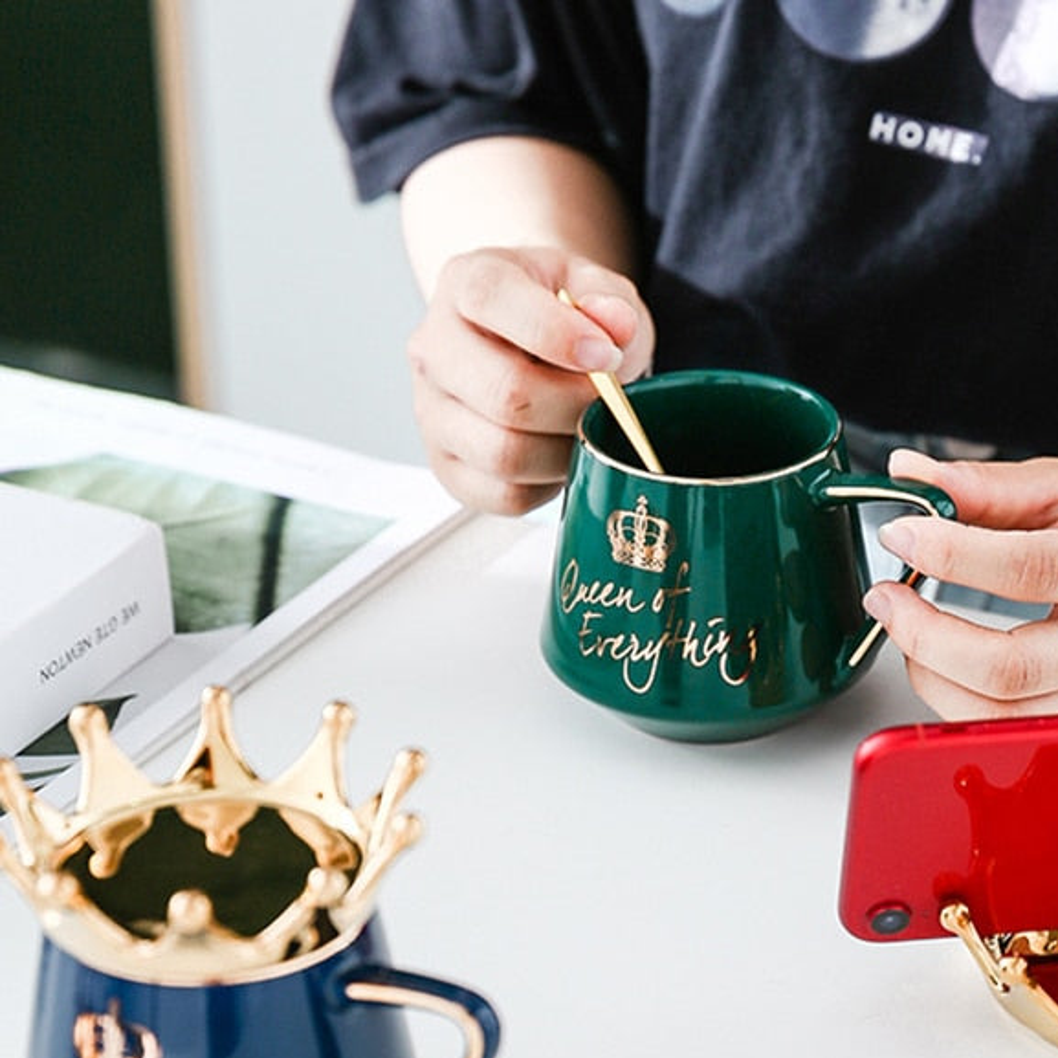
Depth reading at the green ceramic mug near (717,558)? In m, please.
Answer:
0.841 m
Quick check: width of the green ceramic mug near (717,558)? In m, please.
Answer:
0.105 m
